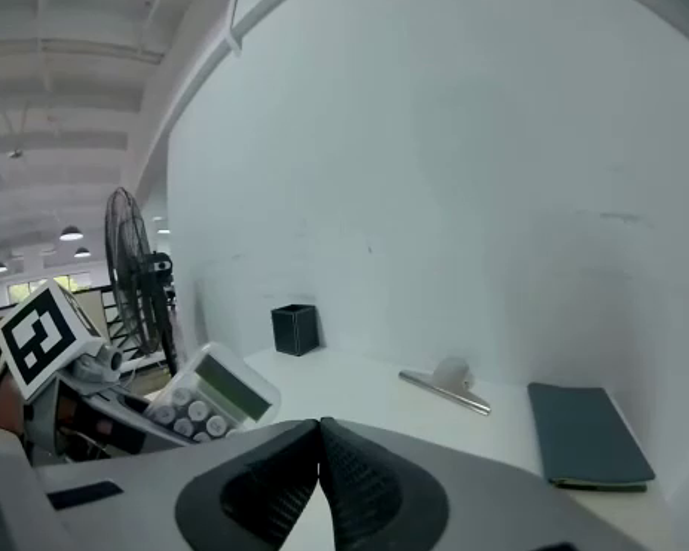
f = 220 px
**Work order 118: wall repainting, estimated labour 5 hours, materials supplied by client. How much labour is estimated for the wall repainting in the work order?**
5 hours

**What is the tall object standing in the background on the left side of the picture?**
It is a black fan with a round wire cage.

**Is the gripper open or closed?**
The gripper is closed, with its fingertips together.

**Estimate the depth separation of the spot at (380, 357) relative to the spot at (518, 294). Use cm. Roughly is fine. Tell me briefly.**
By about 16 centimetres.

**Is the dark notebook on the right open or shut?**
Shut

